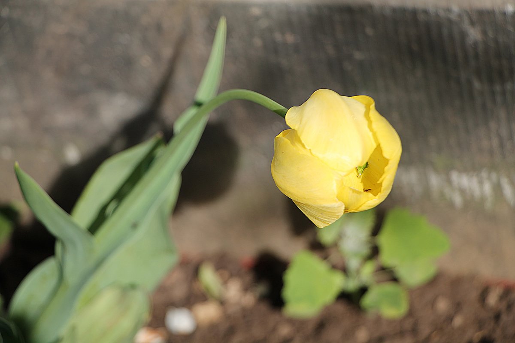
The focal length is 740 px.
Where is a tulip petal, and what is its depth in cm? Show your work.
Position in the image: (380, 156)
Opposite edges: (373, 99), (380, 202)
Apparent size = √((380 - 373)² + (202 - 99)²) = 103 px
Physical size ≈ 4.5 cm
Depth = focal length × physical size / apparent size = 740 × 4.5 / 103 = 32.3 cm
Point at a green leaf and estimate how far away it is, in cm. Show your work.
Position in the image: (168, 155)
Opposite edges: (106, 252), (225, 25)
Apparent size = √((225 - 106)² + (252 - 25)²) = 256 px
Physical size ≈ 13.7 cm
Depth = focal length × physical size / apparent size = 740 × 13.7 / 256 = 39.6 cm
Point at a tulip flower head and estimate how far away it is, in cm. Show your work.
Position in the image: (335, 156)
Opposite edges: (303, 212), (370, 97)
Apparent size = √((370 - 303)² + (212 - 97)²) = 133 px
Physical size ≈ 5.7 cm
Depth = focal length × physical size / apparent size = 740 × 5.7 / 133 = 31.7 cm
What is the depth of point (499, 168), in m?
0.511
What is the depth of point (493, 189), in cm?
52.5
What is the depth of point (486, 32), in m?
0.431
